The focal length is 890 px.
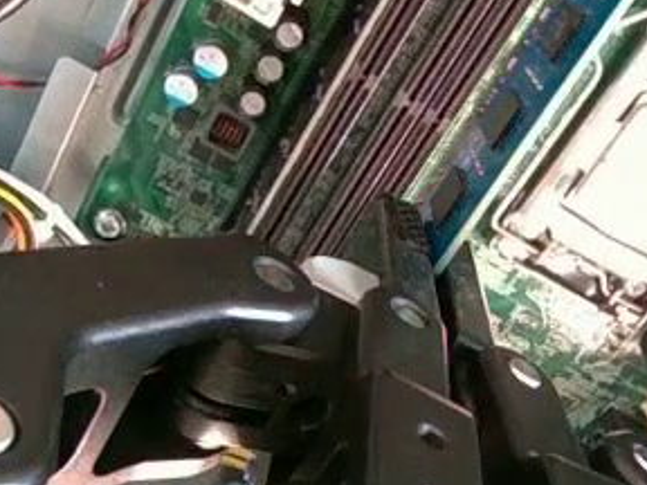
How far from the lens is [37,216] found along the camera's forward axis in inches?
8.58

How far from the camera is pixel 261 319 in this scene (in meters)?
0.109

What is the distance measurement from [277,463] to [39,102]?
0.142m

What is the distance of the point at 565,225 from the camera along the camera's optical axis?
22.5 cm

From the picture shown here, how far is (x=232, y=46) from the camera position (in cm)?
21.0

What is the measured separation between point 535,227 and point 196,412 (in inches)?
5.47

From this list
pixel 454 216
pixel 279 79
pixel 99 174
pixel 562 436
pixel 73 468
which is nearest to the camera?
pixel 73 468

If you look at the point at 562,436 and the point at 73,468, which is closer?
the point at 73,468

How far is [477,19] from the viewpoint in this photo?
20.3 centimetres

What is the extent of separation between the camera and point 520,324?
0.245 meters

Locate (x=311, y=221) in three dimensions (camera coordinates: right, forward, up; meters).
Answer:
(-0.003, 0.225, 0.005)

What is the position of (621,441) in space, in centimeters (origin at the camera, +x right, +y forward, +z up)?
(4.1, 12.1, -2.8)

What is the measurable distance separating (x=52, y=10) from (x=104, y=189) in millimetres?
45

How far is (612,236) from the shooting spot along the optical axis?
0.745ft

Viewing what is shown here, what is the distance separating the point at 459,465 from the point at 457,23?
0.440 feet

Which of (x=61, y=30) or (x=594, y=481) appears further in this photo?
(x=61, y=30)

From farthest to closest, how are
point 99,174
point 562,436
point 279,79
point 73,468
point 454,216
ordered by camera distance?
point 99,174
point 279,79
point 454,216
point 562,436
point 73,468

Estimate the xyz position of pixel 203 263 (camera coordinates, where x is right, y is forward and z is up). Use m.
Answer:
(-0.015, 0.111, -0.003)

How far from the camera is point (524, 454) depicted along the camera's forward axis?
0.107m

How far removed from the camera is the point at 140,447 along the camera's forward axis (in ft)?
0.349

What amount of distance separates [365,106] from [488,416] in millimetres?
110

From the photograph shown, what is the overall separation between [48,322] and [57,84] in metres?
0.147
